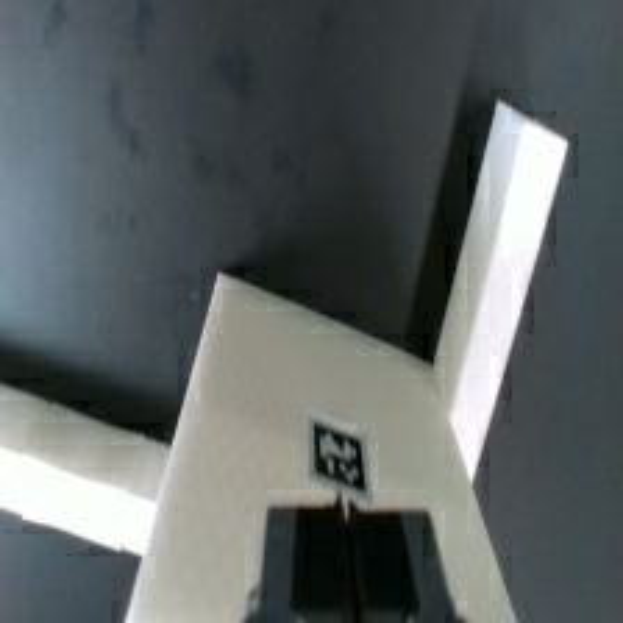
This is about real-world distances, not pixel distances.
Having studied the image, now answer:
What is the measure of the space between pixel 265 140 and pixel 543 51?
13.4 cm

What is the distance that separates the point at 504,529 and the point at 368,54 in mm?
183

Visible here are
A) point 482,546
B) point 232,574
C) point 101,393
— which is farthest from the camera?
point 101,393

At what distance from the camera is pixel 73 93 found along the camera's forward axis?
205 millimetres

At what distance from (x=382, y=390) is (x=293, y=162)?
7.6 centimetres

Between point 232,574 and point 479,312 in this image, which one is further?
point 479,312

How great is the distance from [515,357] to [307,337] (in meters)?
0.12

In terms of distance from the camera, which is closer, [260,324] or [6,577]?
[260,324]

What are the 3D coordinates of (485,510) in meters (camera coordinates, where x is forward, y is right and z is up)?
(0.268, 0.103, -0.070)

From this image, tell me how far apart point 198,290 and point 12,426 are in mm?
102

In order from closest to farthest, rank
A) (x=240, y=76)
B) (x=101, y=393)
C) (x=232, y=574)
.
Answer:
(x=232, y=574) < (x=240, y=76) < (x=101, y=393)

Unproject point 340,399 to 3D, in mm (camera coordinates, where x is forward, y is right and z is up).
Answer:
(196, 11, -23)

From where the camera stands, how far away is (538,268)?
0.23 m

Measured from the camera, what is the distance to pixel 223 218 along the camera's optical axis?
221mm

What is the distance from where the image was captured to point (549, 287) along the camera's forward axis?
0.24 m

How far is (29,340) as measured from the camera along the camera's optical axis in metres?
0.23

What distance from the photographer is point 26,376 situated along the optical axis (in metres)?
0.24

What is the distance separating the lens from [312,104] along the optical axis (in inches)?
8.27

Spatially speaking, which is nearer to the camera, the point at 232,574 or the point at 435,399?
the point at 232,574

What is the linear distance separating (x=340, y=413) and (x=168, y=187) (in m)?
0.11

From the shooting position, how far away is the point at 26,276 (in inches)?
8.88

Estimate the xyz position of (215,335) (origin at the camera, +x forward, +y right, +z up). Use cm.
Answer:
(19.3, -4.4, -0.7)

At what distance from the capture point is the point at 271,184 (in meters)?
0.22
